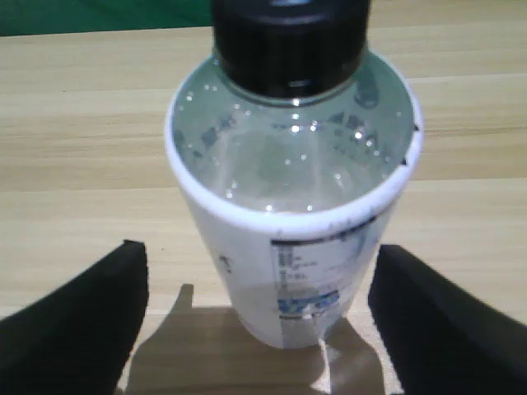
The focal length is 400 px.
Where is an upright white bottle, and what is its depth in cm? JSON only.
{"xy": [292, 189], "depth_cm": 8.5}
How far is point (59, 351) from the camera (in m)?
0.071
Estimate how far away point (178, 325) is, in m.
0.224
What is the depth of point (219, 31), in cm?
7.3
